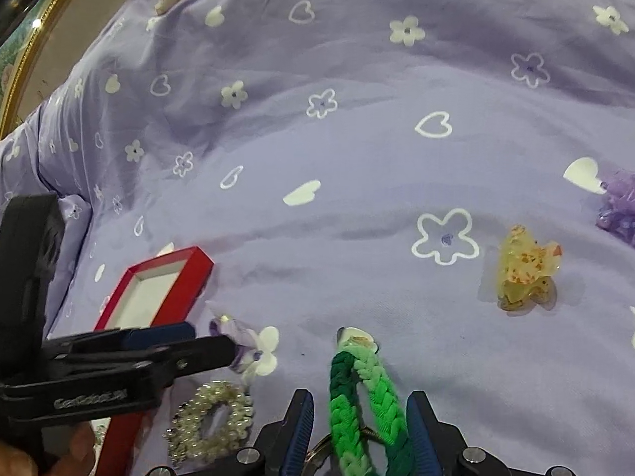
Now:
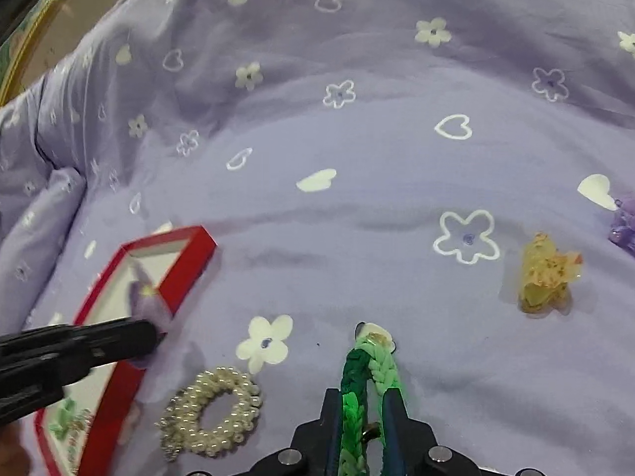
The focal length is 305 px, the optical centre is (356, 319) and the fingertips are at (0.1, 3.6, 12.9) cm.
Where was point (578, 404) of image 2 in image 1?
[564, 403]
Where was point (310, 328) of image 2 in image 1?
[295, 339]
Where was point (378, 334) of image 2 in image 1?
[360, 336]
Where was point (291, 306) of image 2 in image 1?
[279, 318]
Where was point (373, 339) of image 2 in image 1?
[355, 341]
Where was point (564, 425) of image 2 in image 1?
[550, 426]
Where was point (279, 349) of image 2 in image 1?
[269, 360]
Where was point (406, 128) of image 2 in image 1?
[386, 132]
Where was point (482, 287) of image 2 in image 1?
[461, 287]
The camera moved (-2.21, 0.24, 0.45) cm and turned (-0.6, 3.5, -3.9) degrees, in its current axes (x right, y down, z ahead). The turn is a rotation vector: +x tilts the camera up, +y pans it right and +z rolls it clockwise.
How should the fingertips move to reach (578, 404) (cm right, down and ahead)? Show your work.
Same point in image 1: (564, 403)
Lens distortion: too large to triangulate
Estimated depth ≈ 11.1 cm
Right of the camera ≈ 10.4 cm
Down from the camera ≈ 4.0 cm
Offset = (right, down, depth) − fingertips = (10.4, 4.0, 11.1) − (0.1, 3.6, 12.9) = (10.3, 0.4, -1.8) cm
Would closing now pinch that exact spot? no
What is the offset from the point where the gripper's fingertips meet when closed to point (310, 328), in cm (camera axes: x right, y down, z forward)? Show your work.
Same point in image 1: (295, 339)
Lens distortion: small
Without the rotation = (295, 339) rotated by (0.6, -3.5, 3.9) degrees = (274, 331)
Parallax in x = 274 − 310 = -36 px
Pixels from centre = 274 − 356 = -82 px
Depth = (focal length × move right − pixels from centre × move ahead) / parallax = (305 × (-2.21) − (-82) × 0.45) / (-36) = (-674.05 − (-36.9)) / (-36) = -637.15 / (-36) = 17.7 cm
Right of the camera = (x − centre x) × depth / focal length = (310 − 356) × 17.7 / 305 = -2.7 cm
Down from the camera = (y − centre y) × depth / focal length = (328 − 319) × 17.7 / 305 = 0.5 cm
Offset = (right, down, depth) − fingertips = (-2.7, 0.5, 17.7) − (0.1, 3.6, 12.9) = (-2.8, -3.1, 4.8) cm
Would closing now pinch that exact spot? no
